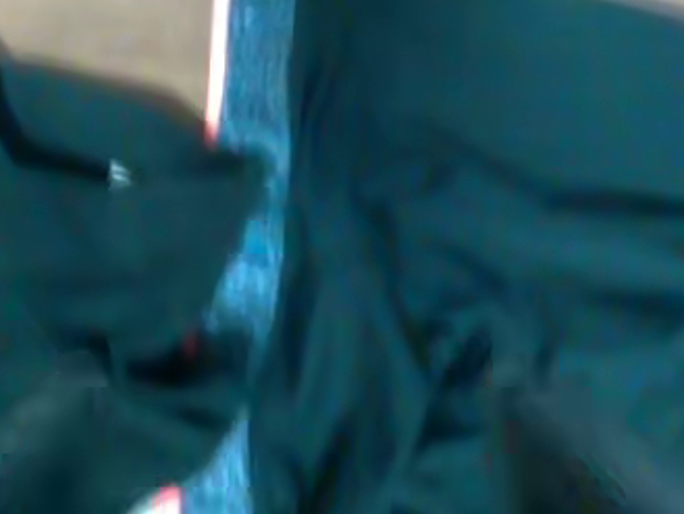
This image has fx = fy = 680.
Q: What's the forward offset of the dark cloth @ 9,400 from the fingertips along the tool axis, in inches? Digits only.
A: 5.1
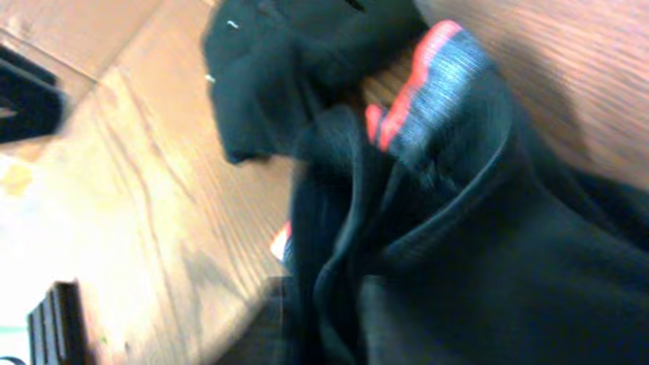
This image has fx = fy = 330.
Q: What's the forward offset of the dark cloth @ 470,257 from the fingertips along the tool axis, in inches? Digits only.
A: 2.2
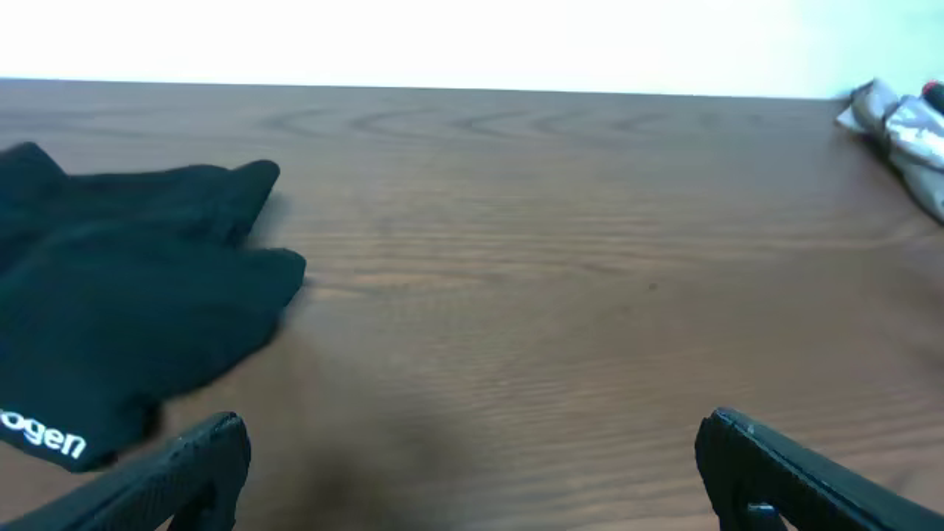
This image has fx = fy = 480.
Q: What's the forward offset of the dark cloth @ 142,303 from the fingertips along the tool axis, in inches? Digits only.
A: 4.8
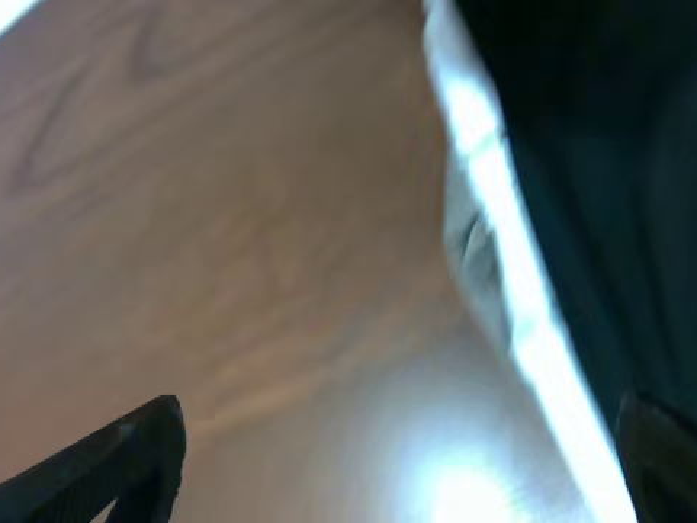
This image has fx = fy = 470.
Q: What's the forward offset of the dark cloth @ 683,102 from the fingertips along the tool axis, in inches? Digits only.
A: 7.5
